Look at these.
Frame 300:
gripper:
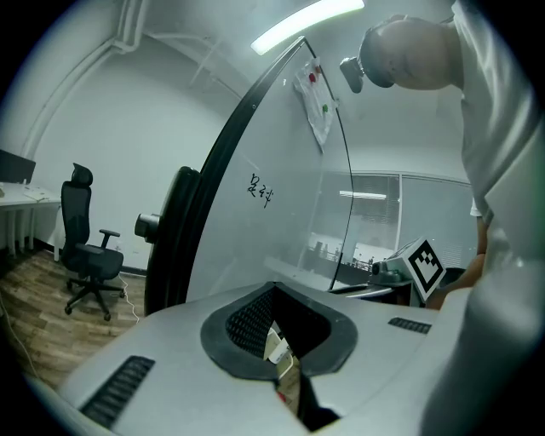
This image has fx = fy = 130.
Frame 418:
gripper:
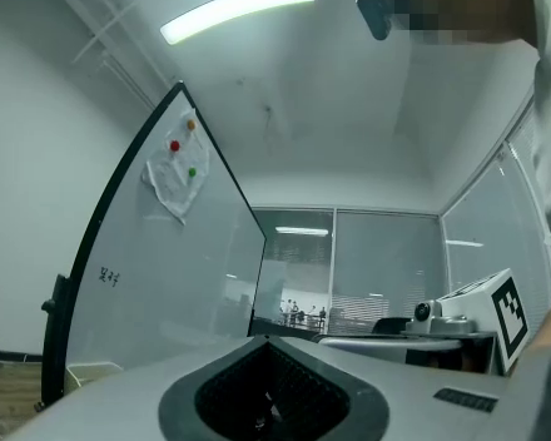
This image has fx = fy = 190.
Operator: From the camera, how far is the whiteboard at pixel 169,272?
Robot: Around 47.3 centimeters.
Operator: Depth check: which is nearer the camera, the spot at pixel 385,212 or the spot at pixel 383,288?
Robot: The spot at pixel 383,288.
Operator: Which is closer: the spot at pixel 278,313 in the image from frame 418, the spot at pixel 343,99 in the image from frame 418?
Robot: The spot at pixel 278,313 in the image from frame 418.
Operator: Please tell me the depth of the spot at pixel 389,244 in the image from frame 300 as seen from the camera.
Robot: Around 125.0 centimeters.
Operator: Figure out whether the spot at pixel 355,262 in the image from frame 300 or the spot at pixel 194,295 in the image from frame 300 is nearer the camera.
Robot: The spot at pixel 194,295 in the image from frame 300.
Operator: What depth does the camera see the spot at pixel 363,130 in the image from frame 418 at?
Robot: Around 254.2 centimeters.
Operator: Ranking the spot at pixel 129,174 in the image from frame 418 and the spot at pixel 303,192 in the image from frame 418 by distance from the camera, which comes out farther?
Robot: The spot at pixel 303,192 in the image from frame 418.
